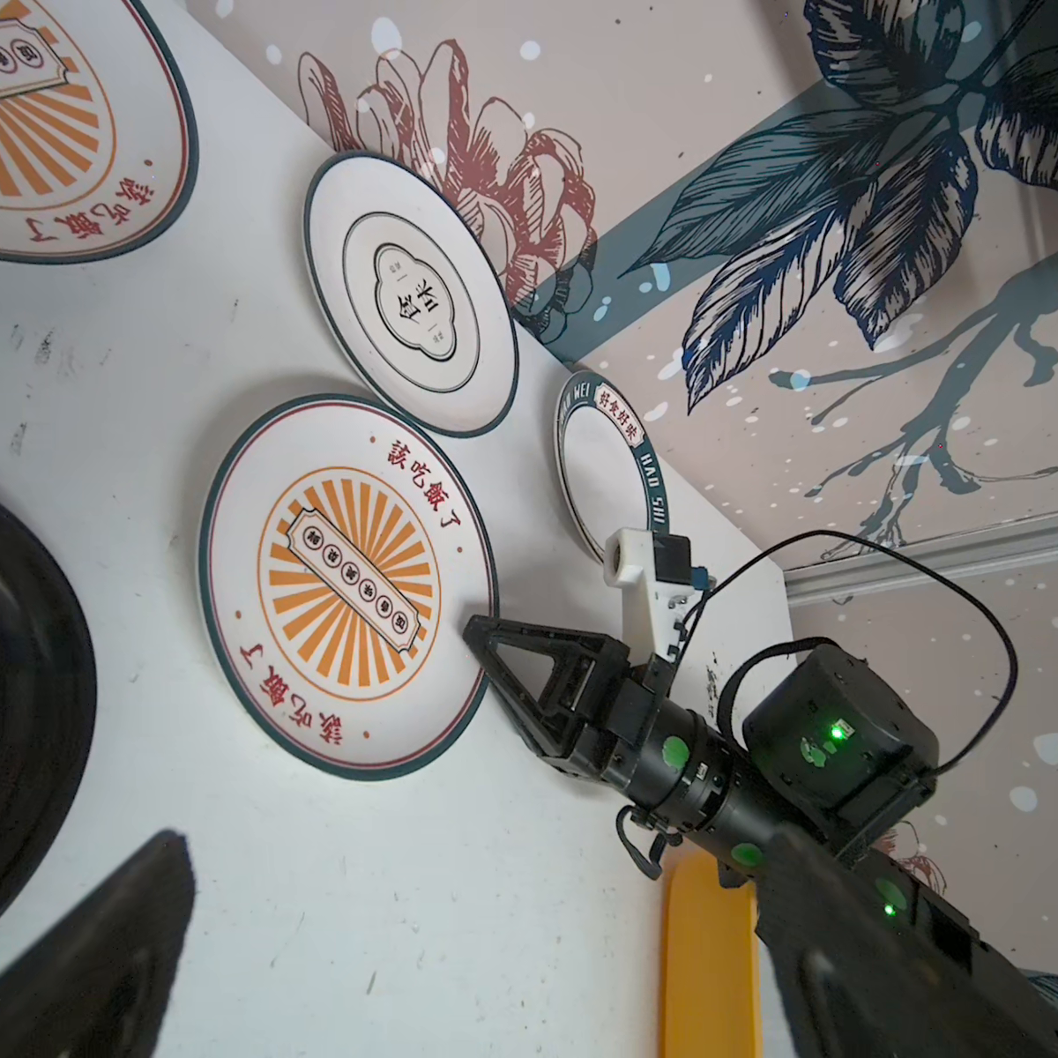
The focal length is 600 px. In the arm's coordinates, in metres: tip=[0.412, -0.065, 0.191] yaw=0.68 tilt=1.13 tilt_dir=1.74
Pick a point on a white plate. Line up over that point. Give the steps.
White plate: at (403, 277)
Where the gripper would land: (92, 839)
Gap right in the picture ≈ 0.105 m
Gap up in the picture ≈ 0.305 m
Picture right, in the arm's axes = (cos(yaw), sin(yaw)) = (cos(0.68), sin(0.68)) = (0.778, 0.629)
Picture up, in the arm's axes = (-sin(yaw), cos(yaw)) = (-0.629, 0.778)
Move = gap right × picture right + gap up × picture up = 0.105 × (0.778, 0.629) + 0.305 × (-0.629, 0.778) = (-0.110, 0.303) m
Goal = tip + move = (0.412, -0.065) + (-0.110, 0.303) = (0.302, 0.238) m
Length of the move = √((-0.110)² + 0.303²) = 0.322 m
Lined up before moving (within 0.02 m)? 0.322 ≥ 0.02, so no
